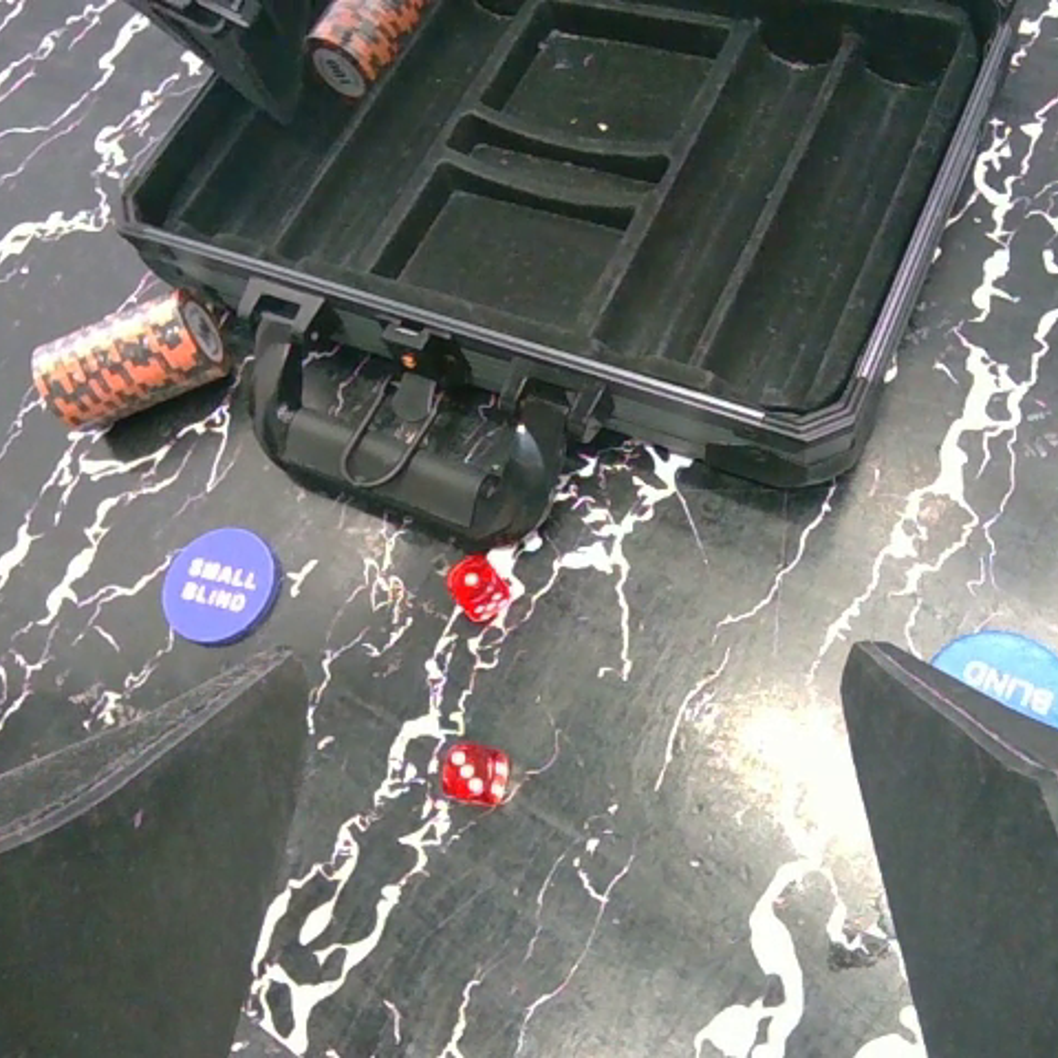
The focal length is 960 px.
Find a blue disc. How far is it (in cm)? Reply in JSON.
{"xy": [221, 585], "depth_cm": 37.3}
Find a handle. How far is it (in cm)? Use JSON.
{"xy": [481, 497], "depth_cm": 34.6}
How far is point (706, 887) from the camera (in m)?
0.300
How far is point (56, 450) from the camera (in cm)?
42.0
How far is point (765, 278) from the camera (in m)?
0.362
